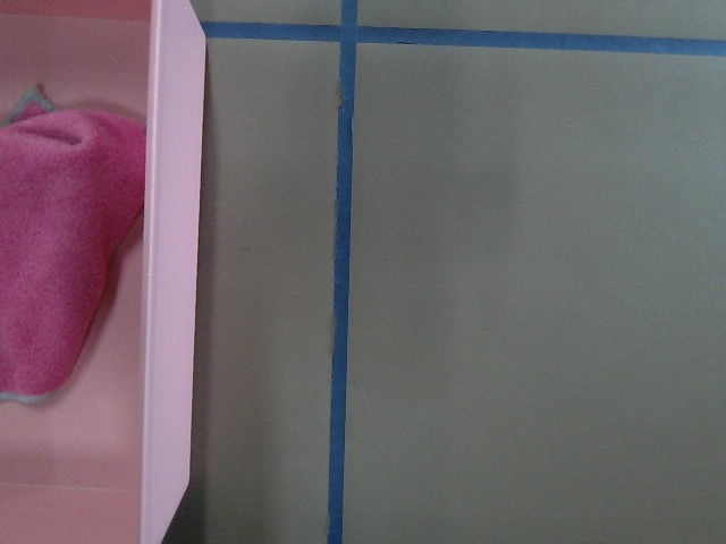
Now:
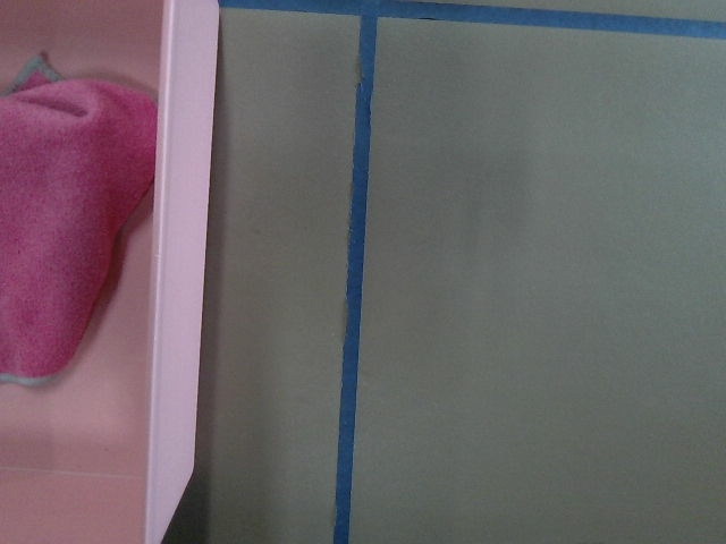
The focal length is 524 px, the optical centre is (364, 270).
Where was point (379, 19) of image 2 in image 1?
[358, 45]
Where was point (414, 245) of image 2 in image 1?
[398, 258]
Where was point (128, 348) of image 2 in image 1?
[124, 365]
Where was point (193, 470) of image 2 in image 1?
[189, 481]
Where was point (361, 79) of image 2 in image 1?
[342, 102]
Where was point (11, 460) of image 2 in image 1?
[12, 477]
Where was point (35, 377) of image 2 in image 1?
[34, 395]
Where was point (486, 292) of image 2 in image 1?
[468, 302]
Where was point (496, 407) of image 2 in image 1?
[482, 413]
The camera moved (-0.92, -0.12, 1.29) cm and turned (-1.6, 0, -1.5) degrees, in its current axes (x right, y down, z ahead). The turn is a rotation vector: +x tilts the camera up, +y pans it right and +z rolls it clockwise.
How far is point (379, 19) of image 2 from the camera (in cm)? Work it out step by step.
In image 1: (358, 45)
Lens distortion: small
Without the rotation = (358, 45) rotated by (1.6, 0, 1.5) degrees = (364, 27)
Disparity in x = 364 - 379 = -15 px
Pixels from centre = 364 - 364 = 0 px
Depth = (focal length × move right - pixels from centre × move ahead) / disparity = (524 × (-0.92) - 0 × 1.29) / (-15) = (-482.08 - 0) / (-15) = -482.08 / (-15) = 32.1 cm
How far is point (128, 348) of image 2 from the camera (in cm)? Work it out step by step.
In image 1: (124, 365)
Lens distortion: small
Without the rotation = (124, 365) rotated by (1.6, 0, 1.5) degrees = (123, 344)
Disparity in x = 123 - 128 = -5 px, too small to triangulate
Estimated depth ≈ 33.0 cm
